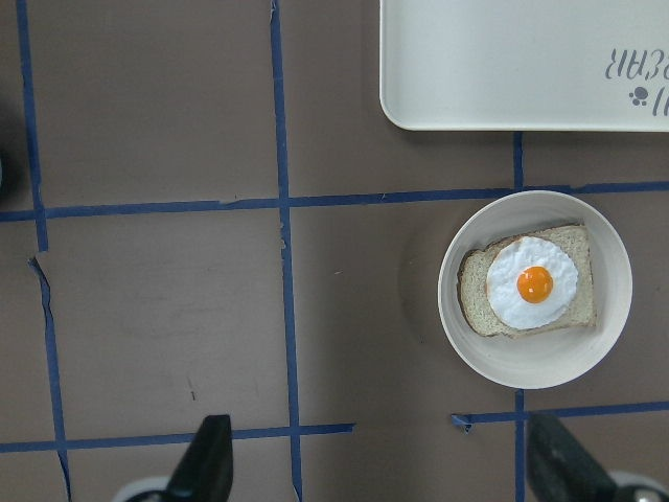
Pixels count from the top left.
Which vertical line of a 3x3 composition grid lies closer to the plate @ (x=545, y=360): left or right?

Right.

Which way does the plate @ (x=545, y=360) travel if it's shoved outward, away from the photo's middle, left or right?

Right.

